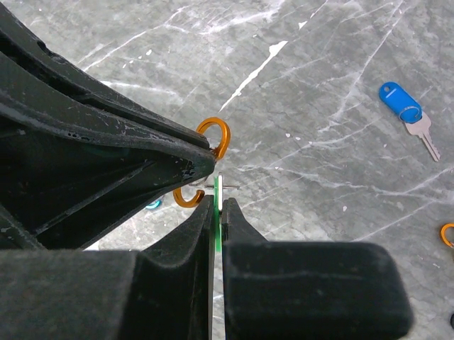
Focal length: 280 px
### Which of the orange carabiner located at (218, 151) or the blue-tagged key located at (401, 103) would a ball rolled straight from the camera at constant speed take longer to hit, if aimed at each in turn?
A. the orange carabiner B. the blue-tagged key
B.

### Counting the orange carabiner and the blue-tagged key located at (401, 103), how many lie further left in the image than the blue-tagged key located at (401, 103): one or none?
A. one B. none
A.

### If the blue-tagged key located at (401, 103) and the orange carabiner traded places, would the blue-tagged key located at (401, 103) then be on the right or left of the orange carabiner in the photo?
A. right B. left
B.

